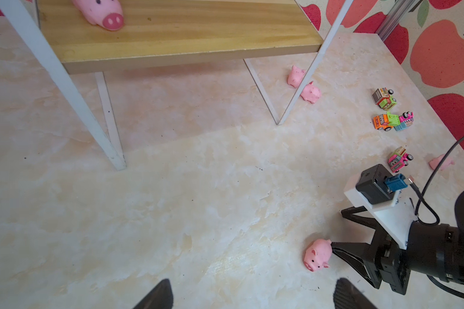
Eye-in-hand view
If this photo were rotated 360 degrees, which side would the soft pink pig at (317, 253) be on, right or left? right
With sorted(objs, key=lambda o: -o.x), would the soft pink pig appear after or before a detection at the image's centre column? before
